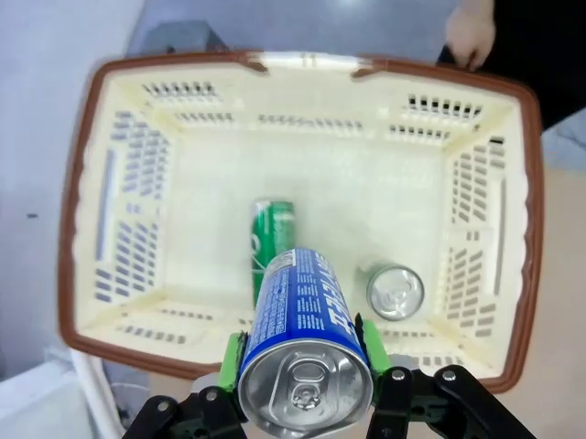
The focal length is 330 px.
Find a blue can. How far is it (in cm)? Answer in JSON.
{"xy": [306, 380], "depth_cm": 10.0}
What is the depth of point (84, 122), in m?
0.239
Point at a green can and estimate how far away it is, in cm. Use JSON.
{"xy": [273, 221], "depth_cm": 36.7}
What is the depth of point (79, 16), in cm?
140.8
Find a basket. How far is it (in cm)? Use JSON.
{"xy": [406, 162], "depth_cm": 40.8}
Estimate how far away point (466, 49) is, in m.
0.387
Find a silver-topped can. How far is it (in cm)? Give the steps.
Position in the image: (394, 288)
Edge pixels: (379, 315), (397, 264)
Size in pixels = √((397 − 379)² + (315 − 264)²) = 54 px
True size ≈ 4.7 cm
Distance = focal length × true size ÷ size in pixels = 330 × 4.7 ÷ 54 = 28.7 cm
